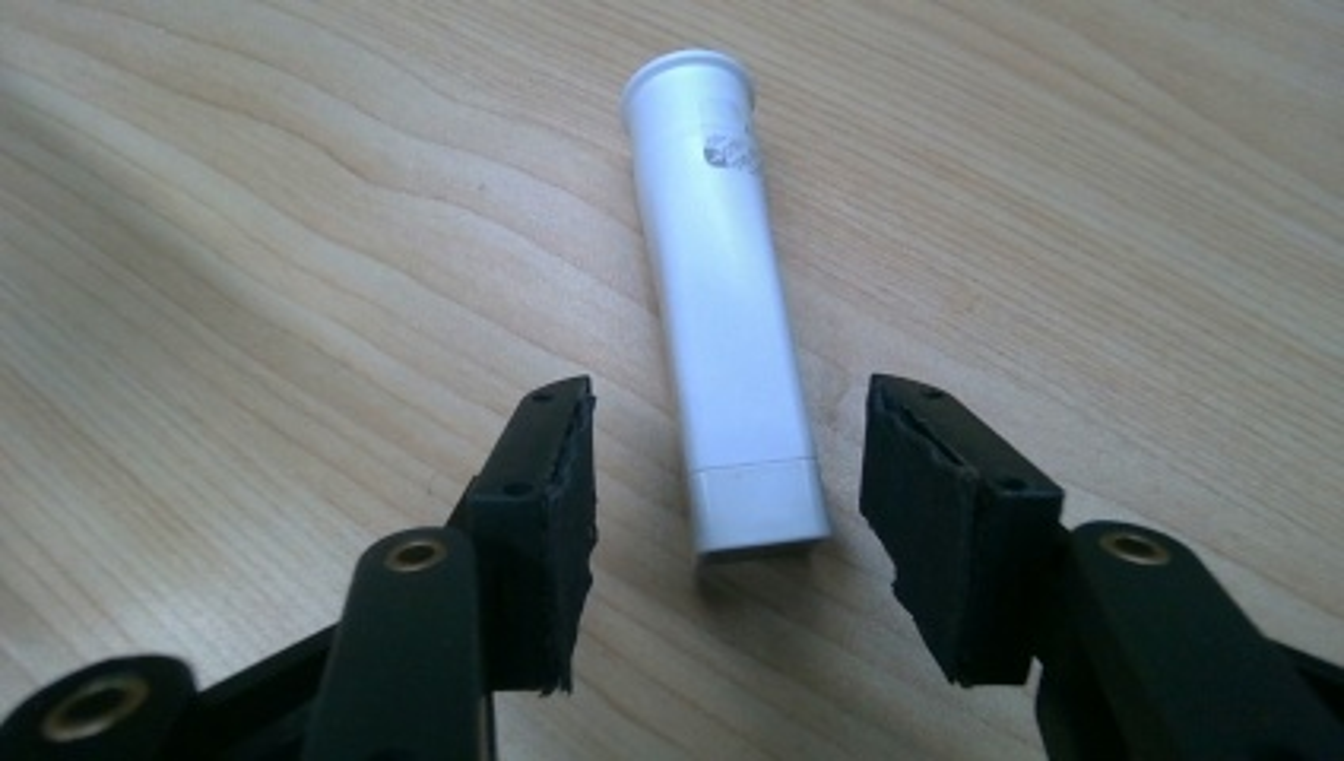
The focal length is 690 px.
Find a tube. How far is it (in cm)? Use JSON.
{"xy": [724, 302], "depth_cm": 11.0}
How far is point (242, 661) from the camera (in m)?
0.11
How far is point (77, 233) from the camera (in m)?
0.14
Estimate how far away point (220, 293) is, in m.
0.13
